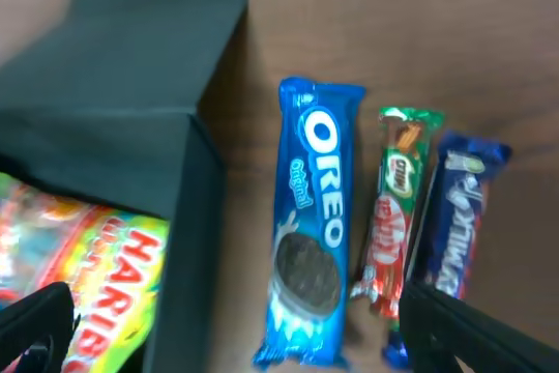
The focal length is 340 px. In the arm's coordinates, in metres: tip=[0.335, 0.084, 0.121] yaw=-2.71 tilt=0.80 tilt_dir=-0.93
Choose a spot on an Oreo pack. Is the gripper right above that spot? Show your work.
Oreo pack: at (317, 260)
Spot straight below the gripper: (267, 307)
Offset right in the picture ≈ 0.028 m
Offset up in the picture ≈ 0.025 m
Picture right, in the arm's axes = (cos(yaw), sin(yaw)) = (cos(-2.71), sin(-2.71)) = (-0.908, -0.418)
Picture up, in the arm's axes = (-sin(yaw), cos(yaw)) = (0.418, -0.908)
Move = offset right × picture right + offset up × picture up = 0.028 × (-0.908, -0.418) + 0.025 × (0.418, -0.908) = (-0.015, -0.034) m
Target = tip + move = (0.335, 0.084) + (-0.015, -0.034) = (0.320, 0.050) m
Distance to move = √((-0.015)² + (-0.034)²) = 0.037 m
Lined up (within 0.02 m)? 0.037 ≥ 0.02, so no
